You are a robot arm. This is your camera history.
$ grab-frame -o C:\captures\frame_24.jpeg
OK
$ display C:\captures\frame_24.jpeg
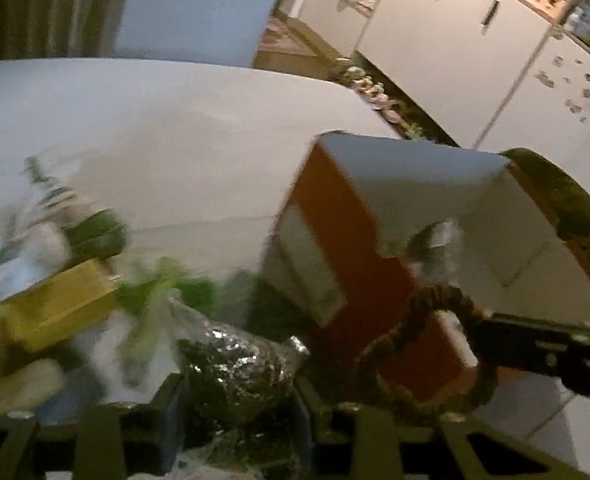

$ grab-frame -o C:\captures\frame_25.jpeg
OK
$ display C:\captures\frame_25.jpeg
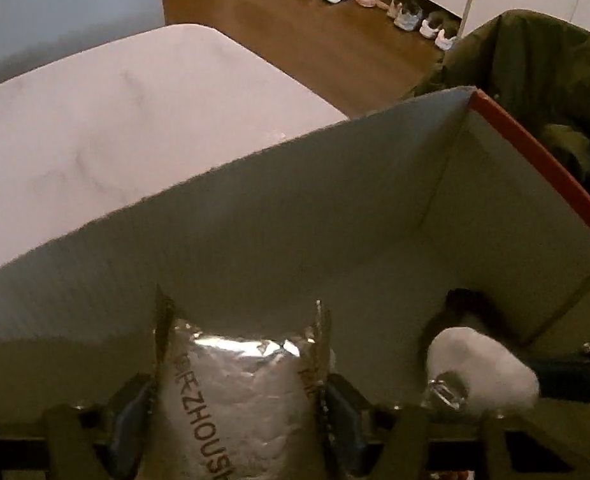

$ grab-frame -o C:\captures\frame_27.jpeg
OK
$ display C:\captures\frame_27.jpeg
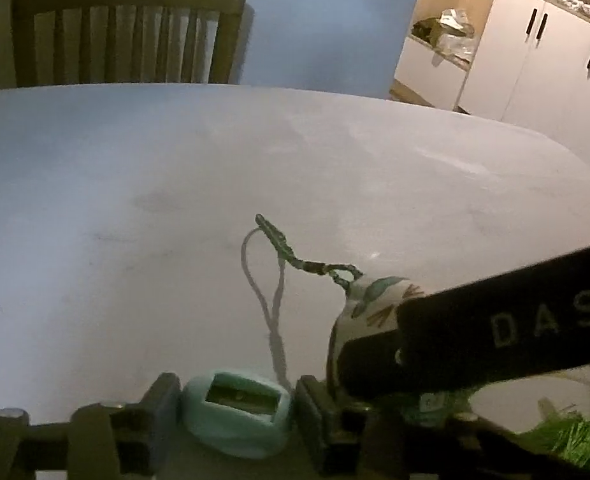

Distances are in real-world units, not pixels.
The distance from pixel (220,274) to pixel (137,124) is 157 mm.
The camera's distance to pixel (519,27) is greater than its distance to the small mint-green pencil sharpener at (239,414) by 1917 mm.
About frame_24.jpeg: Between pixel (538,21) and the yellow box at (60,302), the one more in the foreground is the yellow box at (60,302).
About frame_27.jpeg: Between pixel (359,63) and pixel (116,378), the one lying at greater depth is pixel (359,63).
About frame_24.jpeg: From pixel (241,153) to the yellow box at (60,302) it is 275 mm.
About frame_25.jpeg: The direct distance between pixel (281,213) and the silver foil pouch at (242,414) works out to 92 mm.
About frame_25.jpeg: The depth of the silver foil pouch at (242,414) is 125 mm.
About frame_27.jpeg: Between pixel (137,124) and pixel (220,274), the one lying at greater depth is pixel (137,124).
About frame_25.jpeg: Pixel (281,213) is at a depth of 196 mm.
